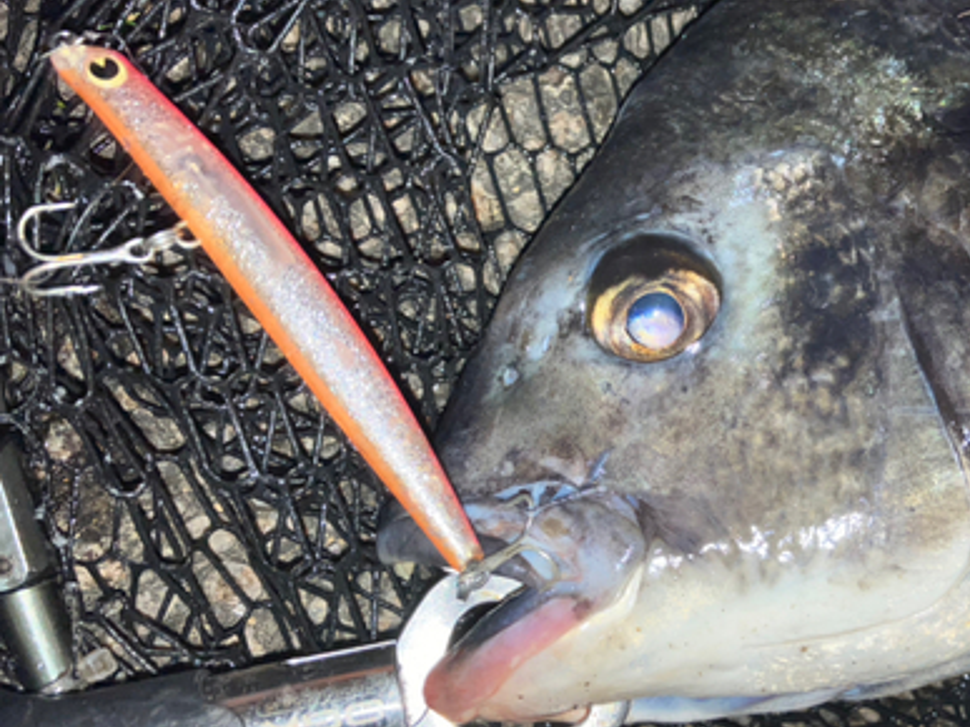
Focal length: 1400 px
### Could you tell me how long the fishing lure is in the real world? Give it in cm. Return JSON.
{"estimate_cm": 11.1}

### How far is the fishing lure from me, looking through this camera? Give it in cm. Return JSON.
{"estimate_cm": 24.0}

